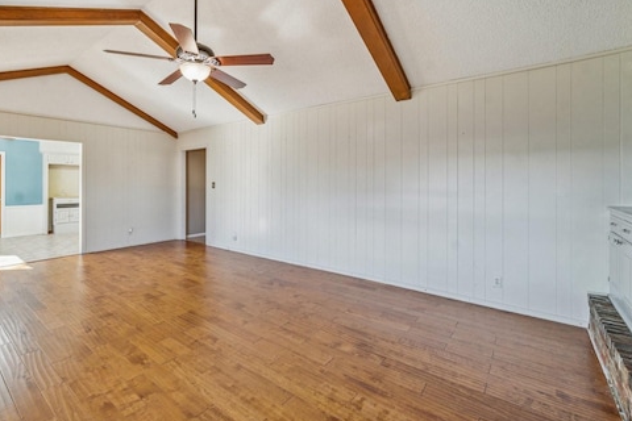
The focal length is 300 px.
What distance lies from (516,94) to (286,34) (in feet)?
8.38

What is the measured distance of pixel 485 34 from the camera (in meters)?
2.97

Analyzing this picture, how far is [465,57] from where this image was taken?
3271 millimetres

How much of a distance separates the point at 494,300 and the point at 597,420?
165cm

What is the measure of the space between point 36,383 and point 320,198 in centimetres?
375

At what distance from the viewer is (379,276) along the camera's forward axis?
4382 millimetres

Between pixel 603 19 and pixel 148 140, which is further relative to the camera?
pixel 148 140

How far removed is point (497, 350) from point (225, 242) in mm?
4808

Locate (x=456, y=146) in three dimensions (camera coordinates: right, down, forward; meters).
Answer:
(1.60, -0.78, 3.71)

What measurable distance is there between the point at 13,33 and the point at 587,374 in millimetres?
6059

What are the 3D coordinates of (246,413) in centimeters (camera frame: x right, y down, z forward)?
(-43, 120, 187)

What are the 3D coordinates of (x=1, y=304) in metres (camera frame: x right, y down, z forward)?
(-3.51, 1.04, 3.03)

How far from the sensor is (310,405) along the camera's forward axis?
6.50 ft

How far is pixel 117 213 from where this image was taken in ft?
19.3

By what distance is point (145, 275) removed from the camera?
4.26 meters

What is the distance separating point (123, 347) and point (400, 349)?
230 cm

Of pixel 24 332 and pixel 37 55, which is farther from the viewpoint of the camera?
pixel 37 55

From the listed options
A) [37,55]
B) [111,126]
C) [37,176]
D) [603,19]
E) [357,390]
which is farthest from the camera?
[37,176]

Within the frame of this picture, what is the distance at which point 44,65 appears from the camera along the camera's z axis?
4071mm

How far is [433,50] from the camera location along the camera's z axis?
10.6ft

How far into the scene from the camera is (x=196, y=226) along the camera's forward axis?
7.57 metres

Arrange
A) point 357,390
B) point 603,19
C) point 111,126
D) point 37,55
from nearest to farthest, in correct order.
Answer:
point 357,390, point 603,19, point 37,55, point 111,126

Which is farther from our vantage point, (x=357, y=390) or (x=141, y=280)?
(x=141, y=280)
